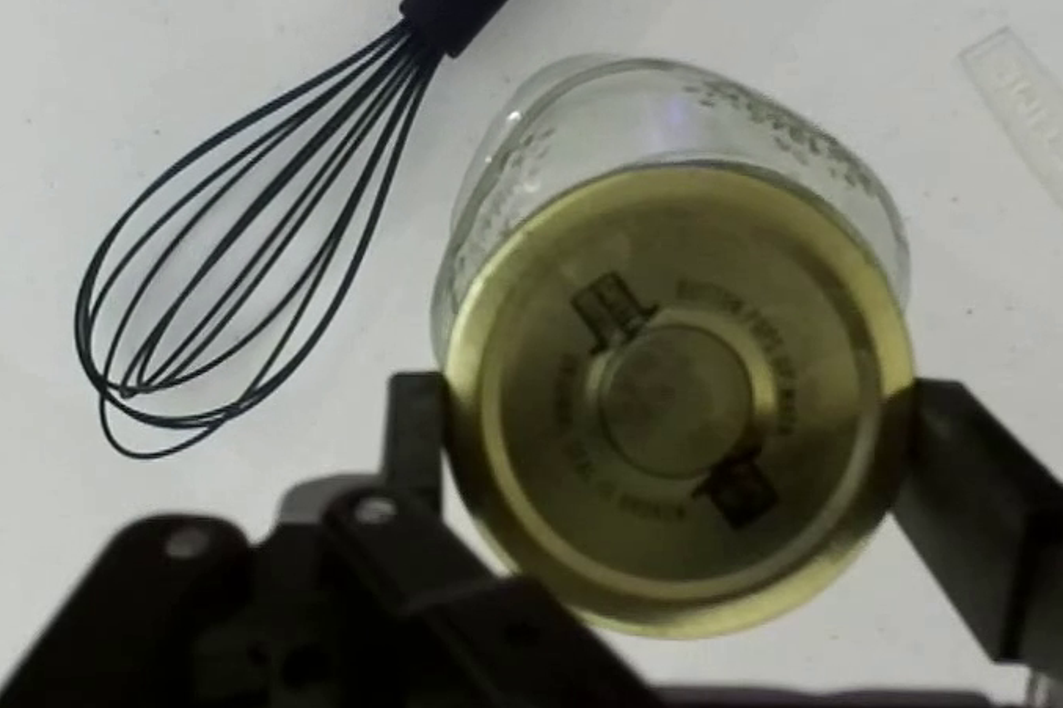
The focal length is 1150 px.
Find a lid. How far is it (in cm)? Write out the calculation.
Location: (679, 358)
Edges: (679, 165), (679, 636)
Size in pixels = 636 − 165 = 471 px
True size ≈ 6.3 cm
Depth = focal length × true size ÷ size in pixels = 1150 × 6.3 ÷ 471 = 15.4 cm
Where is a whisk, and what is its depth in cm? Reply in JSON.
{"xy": [217, 288], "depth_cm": 35.4}
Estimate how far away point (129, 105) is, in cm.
34.4
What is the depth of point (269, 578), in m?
0.115
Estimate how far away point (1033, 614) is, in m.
0.130
